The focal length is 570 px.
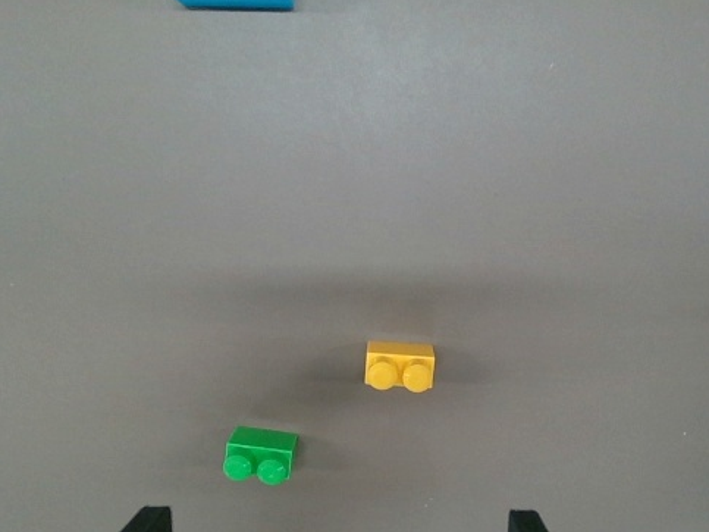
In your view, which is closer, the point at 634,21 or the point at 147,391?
the point at 634,21

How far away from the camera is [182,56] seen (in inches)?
20.09

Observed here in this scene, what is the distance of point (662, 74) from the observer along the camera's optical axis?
49.7cm

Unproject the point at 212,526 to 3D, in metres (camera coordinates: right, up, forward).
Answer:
(-0.151, -0.277, 0.591)

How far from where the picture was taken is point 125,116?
521 millimetres

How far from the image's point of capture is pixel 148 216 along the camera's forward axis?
53.6 centimetres

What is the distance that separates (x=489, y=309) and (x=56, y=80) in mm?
440

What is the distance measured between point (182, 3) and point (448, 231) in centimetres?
29.9

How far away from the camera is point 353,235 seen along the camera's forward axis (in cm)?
53.2

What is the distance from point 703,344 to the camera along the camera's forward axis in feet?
1.760

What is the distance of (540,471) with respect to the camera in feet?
1.859

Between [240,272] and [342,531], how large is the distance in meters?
0.295

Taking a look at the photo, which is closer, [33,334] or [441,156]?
[441,156]

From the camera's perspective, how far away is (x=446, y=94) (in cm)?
50.7

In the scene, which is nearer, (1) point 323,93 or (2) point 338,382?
(1) point 323,93

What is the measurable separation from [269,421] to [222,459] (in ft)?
0.216

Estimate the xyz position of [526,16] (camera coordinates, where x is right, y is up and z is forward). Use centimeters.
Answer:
(14.7, 21.2, 49.4)

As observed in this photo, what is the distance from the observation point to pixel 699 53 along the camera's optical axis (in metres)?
0.493

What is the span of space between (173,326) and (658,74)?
0.499 meters

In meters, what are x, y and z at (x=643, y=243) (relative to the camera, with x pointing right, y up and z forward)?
(0.271, 0.021, 0.523)

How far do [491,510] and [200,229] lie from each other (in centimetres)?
41.0
